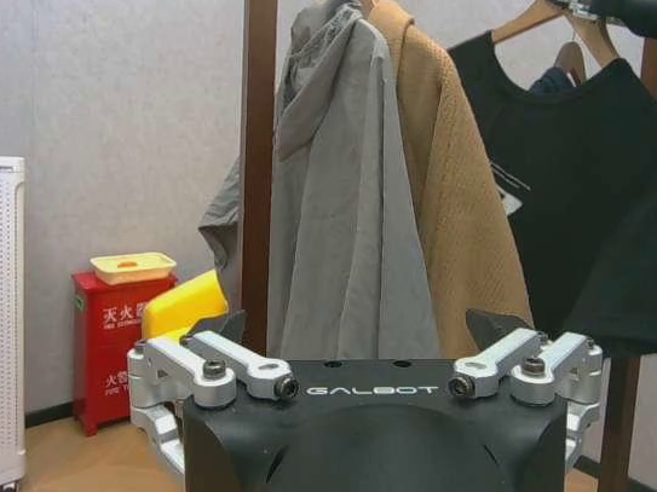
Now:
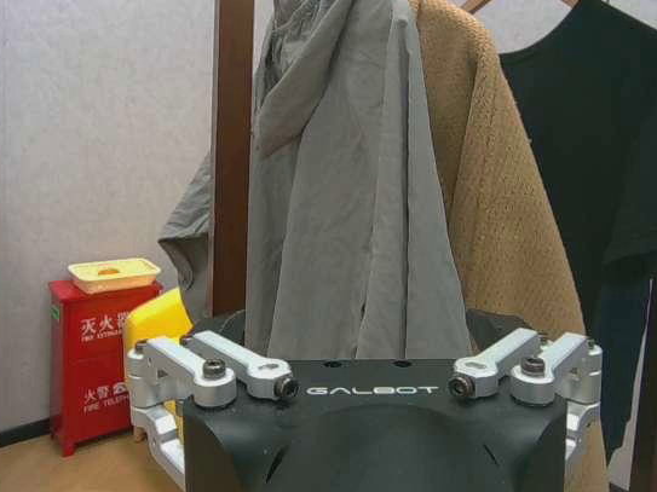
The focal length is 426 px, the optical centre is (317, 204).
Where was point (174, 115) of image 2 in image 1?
[188, 118]
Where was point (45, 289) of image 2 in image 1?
[69, 280]
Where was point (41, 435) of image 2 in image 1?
[66, 417]
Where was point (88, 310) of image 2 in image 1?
[110, 300]
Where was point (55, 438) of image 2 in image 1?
[78, 419]
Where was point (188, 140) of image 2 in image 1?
[200, 142]
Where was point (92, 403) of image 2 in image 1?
[113, 387]
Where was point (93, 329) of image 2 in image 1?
[114, 318]
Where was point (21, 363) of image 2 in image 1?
[47, 349]
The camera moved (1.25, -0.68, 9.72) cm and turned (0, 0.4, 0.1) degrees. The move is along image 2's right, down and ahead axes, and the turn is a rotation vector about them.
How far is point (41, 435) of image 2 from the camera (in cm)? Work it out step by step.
Same point in image 1: (66, 417)
Lens distortion: small
With the camera's turn undone = (66, 417) rotated by (0, -0.4, -0.1) degrees = (62, 418)
Disparity in x = 62 - 41 = 21 px
Pixels from centre = 62 - 317 = -255 px
Depth = (focal length × move right - pixels from centre × move ahead) / disparity = (426 × 1.25 - (-255) × 9.72) / 21 = (532.5 - (-2478.6)) / 21 = 3011.1 / 21 = 143.4 cm
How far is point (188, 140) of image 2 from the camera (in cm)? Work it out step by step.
Same point in image 1: (200, 142)
Lens distortion: small
With the camera's turn undone = (200, 142) rotated by (0, -0.4, -0.1) degrees = (197, 142)
Disparity in x = 197 - 188 = 9 px, too small to triangulate
Depth by eye ≈ 175.5 cm
